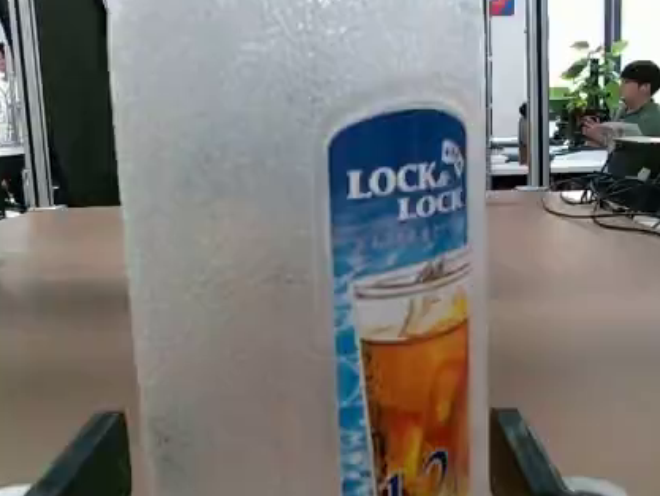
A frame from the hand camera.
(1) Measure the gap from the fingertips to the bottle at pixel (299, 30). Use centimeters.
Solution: 9.6 centimeters
